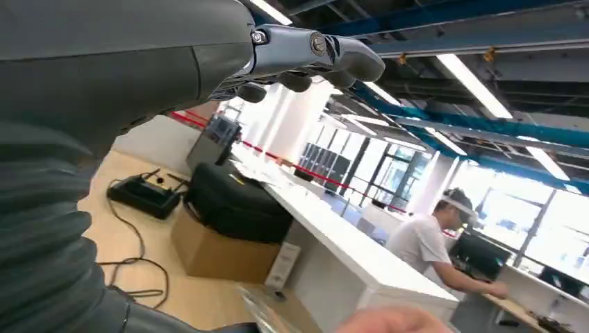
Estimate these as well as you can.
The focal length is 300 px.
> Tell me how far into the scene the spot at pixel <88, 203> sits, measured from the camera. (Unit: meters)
0.815
